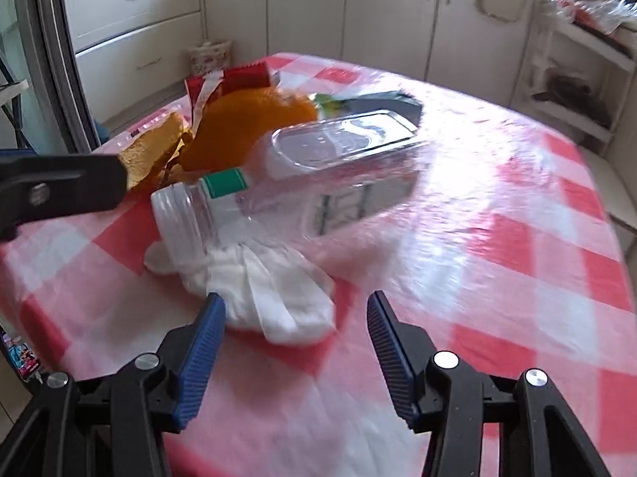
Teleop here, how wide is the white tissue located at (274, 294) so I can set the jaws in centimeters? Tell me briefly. 6.9 centimetres wide.
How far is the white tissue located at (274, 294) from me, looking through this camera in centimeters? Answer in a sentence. The depth is 14.3 centimetres.
